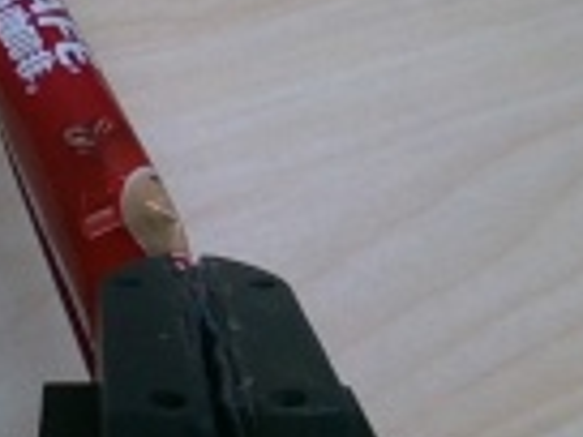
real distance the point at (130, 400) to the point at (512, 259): 11 centimetres.
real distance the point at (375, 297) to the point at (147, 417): 9 centimetres.
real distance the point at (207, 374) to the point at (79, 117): 5 centimetres.
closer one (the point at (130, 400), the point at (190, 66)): The point at (130, 400).
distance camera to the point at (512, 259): 18 centimetres.
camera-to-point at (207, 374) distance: 9 centimetres.
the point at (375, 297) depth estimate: 16 centimetres.
